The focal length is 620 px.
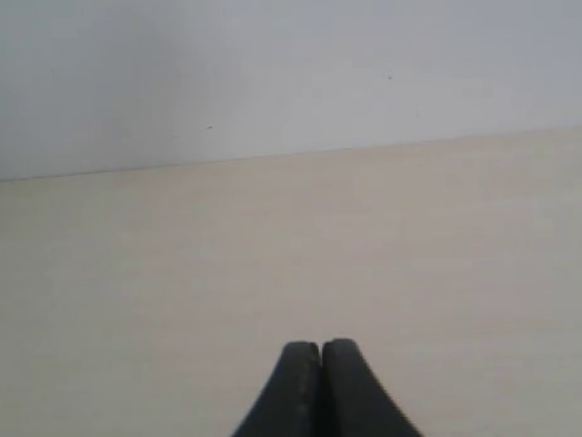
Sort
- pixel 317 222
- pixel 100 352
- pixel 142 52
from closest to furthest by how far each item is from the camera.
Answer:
pixel 100 352 → pixel 317 222 → pixel 142 52

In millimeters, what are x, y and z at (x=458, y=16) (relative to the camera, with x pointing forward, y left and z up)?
(635, -173, 208)

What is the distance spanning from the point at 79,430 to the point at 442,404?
0.726 feet

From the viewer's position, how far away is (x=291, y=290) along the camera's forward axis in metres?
0.489

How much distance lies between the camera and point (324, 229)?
1.860ft

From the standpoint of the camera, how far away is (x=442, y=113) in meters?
0.693

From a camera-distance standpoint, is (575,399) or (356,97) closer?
(575,399)

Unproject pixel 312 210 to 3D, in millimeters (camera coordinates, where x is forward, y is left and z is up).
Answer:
(602, -21, 8)

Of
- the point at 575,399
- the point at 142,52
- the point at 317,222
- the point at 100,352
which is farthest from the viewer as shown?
the point at 142,52

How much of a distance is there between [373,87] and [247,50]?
14.2 centimetres

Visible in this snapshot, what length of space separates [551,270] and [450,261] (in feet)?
0.249

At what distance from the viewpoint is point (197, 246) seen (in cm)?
56.5

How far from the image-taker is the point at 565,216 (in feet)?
1.779

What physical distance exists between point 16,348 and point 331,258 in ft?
0.822

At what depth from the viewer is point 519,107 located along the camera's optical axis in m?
0.687

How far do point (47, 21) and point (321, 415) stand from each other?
656mm

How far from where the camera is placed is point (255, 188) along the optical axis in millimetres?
658

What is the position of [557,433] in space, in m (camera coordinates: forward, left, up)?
(0.344, -0.149, -0.120)

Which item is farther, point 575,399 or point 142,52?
point 142,52

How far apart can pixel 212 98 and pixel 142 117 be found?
0.278ft

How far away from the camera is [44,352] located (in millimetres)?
457

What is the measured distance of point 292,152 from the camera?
0.724 meters

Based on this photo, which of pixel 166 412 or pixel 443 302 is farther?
pixel 443 302
